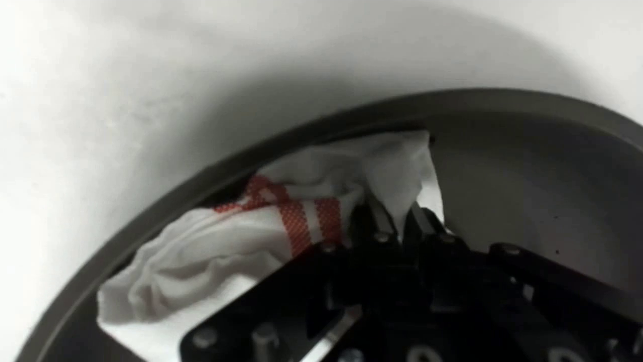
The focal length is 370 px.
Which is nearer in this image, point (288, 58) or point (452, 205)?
point (288, 58)

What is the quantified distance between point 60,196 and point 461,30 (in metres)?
0.176

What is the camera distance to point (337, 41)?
0.146 m

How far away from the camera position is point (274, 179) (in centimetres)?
15.9

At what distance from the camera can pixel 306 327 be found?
113 millimetres

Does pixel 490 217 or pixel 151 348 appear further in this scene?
pixel 490 217

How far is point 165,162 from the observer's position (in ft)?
0.493

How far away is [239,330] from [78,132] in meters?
0.103

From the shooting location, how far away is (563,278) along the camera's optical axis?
0.107 meters

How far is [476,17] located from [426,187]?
0.242ft

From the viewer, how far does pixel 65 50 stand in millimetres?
127

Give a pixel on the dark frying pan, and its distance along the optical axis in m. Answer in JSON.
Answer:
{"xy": [508, 171], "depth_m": 0.177}

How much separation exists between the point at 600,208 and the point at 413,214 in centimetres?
9.5

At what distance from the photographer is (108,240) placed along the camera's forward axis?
0.159 m

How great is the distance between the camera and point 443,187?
0.180m

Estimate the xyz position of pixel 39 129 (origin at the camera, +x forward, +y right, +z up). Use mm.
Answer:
(135, -103, 19)

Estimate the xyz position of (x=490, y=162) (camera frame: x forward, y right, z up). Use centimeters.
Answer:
(17.4, 8.0, 0.9)

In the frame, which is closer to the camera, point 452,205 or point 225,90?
point 225,90

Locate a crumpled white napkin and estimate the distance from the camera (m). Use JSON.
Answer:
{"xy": [200, 256], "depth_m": 0.158}
